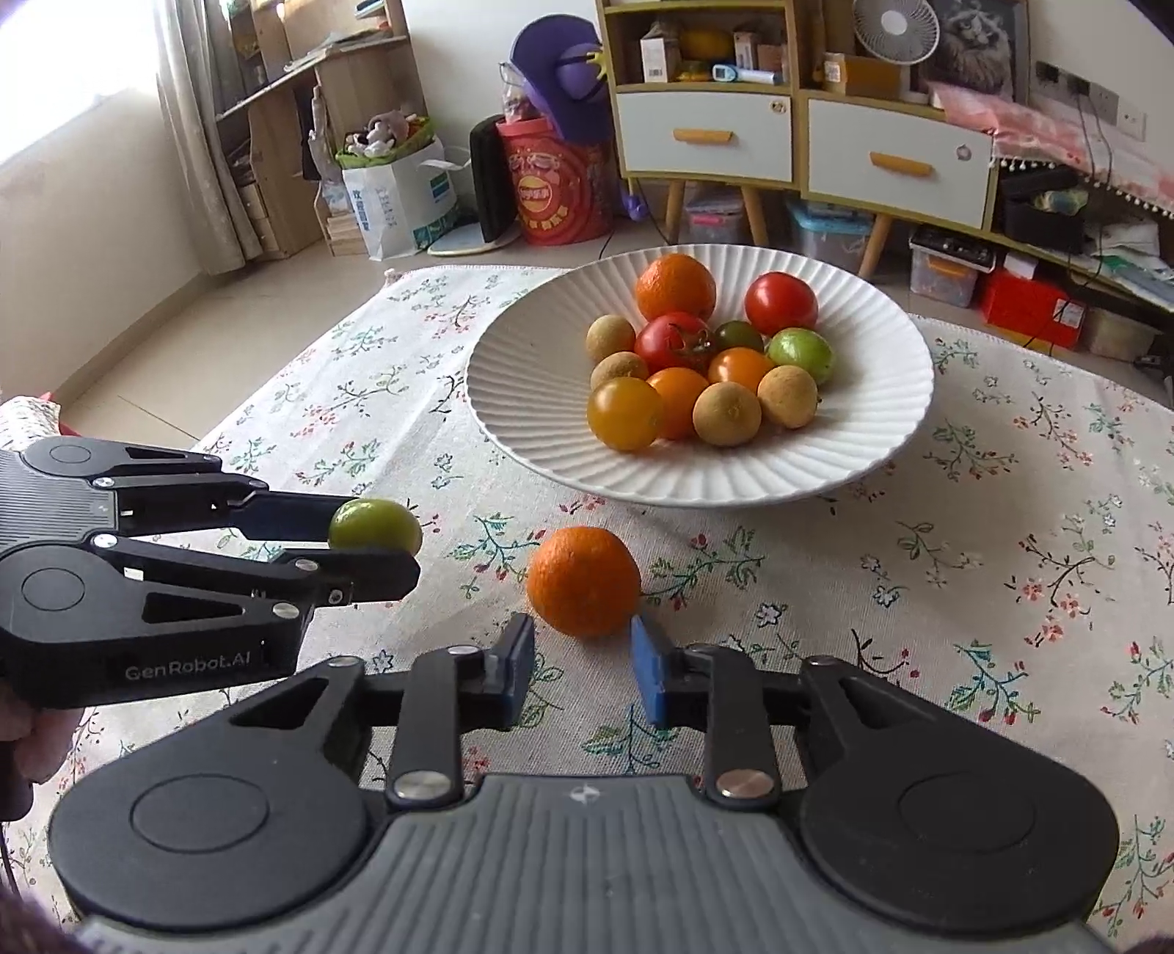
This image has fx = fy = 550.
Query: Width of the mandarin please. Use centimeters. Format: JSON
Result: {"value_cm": 3.7}
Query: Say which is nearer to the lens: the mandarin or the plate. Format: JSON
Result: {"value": "mandarin"}
